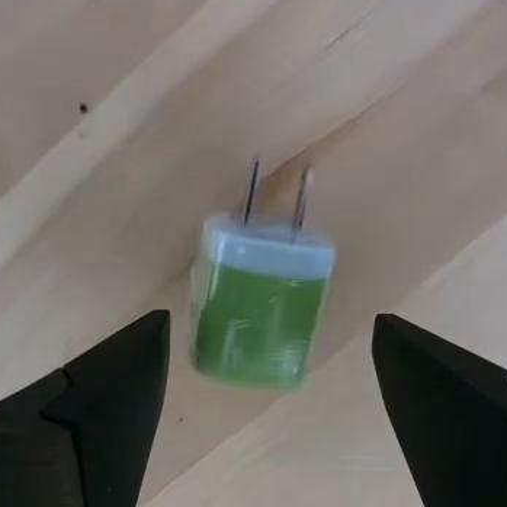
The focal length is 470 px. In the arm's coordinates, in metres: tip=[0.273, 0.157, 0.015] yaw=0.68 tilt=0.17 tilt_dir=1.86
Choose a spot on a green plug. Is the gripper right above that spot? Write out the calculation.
Green plug: pixel (263, 307)
Going straight down, the gripper lands at: (270, 332)
Error right in the picture ≈ -0.002 m
Error up in the picture ≈ 0.007 m
Picture right, in the arm's axes = (cos(yaw), sin(yaw)) = (cos(0.68), sin(0.68)) = (0.778, 0.629)
Picture up, in the arm's axes = (-sin(yaw), cos(yaw)) = (-0.629, 0.778)
Move = error right × picture right + error up × picture up = -0.002 × (0.778, 0.629) + 0.007 × (-0.629, 0.778) = (-0.006, 0.004) m
Goal = tip + move = (0.273, 0.157) + (-0.006, 0.004) = (0.267, 0.161) m
Distance to move = √((-0.006)² + 0.004²) = 0.007 m
Lined up (within 0.02 m)? 0.007 < 0.02, so yes
